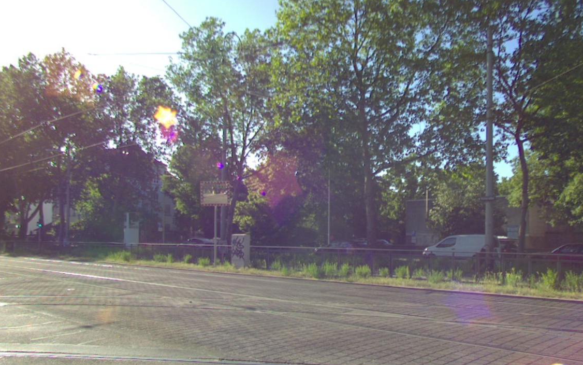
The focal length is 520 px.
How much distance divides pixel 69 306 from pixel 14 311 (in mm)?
1042

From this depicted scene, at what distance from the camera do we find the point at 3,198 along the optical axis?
68.7 meters

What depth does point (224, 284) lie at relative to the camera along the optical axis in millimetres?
15762

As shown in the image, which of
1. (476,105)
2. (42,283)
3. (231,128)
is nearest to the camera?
(42,283)

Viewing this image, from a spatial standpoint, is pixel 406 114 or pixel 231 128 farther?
pixel 231 128

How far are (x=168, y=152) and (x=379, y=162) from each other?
63.6 ft

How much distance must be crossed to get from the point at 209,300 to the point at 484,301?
20.1 ft

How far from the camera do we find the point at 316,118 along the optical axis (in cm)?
3027

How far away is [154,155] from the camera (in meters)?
52.4

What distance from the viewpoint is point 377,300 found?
37.9 feet

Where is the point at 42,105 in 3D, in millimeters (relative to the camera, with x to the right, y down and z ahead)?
(-23292, -6921, 49560)

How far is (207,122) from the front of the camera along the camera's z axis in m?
42.9

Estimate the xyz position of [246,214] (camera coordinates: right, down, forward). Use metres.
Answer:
(-5.03, 3.58, 58.80)

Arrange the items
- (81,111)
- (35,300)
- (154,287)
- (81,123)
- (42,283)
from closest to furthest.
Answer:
(35,300), (154,287), (42,283), (81,123), (81,111)

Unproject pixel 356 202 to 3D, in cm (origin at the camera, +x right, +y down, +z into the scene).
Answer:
(721, 217, 5659)

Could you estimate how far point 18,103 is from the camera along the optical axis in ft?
161

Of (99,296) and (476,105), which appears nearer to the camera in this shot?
(99,296)

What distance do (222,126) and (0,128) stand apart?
30.6 meters

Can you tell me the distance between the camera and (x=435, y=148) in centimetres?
3024

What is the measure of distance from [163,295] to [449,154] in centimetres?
2232

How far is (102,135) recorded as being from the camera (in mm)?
48793

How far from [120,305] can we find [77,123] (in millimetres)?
41464
